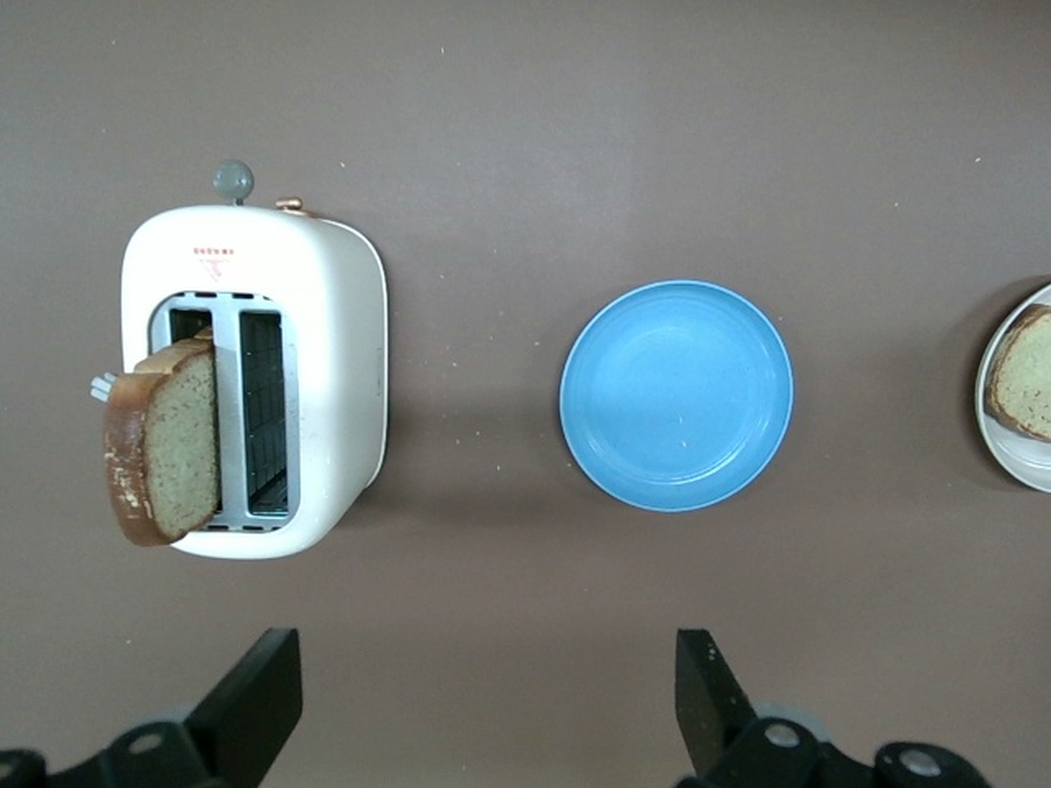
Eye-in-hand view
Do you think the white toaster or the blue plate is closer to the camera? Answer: the white toaster
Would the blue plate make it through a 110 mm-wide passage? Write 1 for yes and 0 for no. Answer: 0
